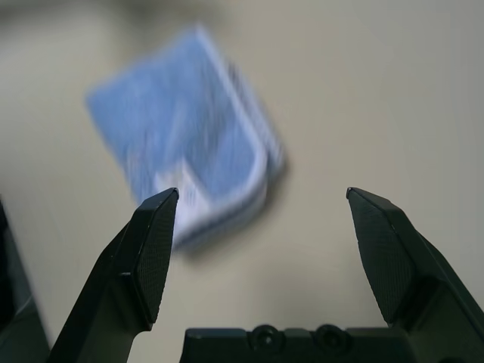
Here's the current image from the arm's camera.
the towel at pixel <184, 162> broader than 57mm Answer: Yes.
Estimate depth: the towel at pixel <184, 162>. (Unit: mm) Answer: 256
